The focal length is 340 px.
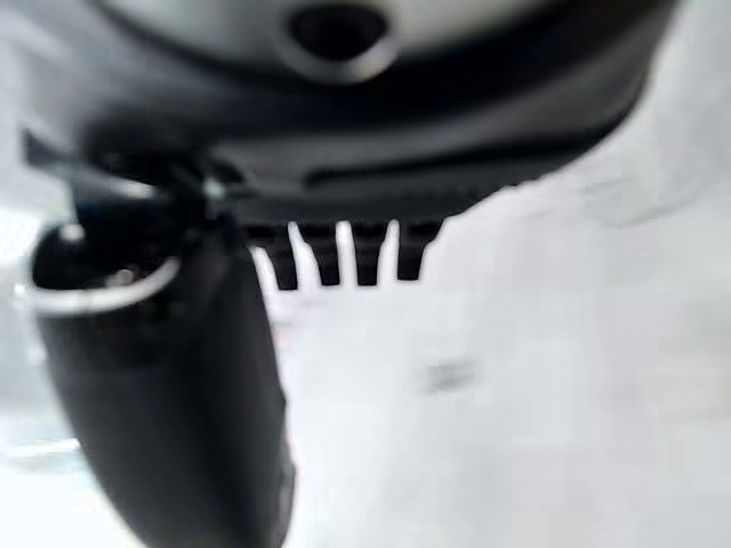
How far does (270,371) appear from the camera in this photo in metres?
0.061

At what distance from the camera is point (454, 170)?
0.077 meters

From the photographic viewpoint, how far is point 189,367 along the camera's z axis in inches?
1.60

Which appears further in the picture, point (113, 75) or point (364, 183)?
point (364, 183)

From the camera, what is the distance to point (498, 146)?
2.73 inches

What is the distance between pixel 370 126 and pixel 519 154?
0.030 metres

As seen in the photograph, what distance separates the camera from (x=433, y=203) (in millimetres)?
85

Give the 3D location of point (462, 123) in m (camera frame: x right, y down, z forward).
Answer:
(0.019, -0.031, 0.066)

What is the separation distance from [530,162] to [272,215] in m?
0.052

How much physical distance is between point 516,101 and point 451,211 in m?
0.031

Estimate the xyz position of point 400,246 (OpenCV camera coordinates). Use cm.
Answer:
(1.1, -1.2, 10.2)

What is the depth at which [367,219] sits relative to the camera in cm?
7.8

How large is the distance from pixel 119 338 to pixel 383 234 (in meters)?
0.066

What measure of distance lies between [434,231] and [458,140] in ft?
0.102

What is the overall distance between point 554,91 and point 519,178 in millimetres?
24

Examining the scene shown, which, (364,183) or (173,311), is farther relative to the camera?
(364,183)

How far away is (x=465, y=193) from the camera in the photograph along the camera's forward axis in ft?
0.273

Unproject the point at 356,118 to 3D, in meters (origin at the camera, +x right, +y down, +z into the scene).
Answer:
(-0.001, -0.031, 0.063)

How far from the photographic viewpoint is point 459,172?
78 mm

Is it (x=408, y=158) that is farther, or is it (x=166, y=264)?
(x=408, y=158)

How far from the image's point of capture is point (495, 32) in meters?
0.057
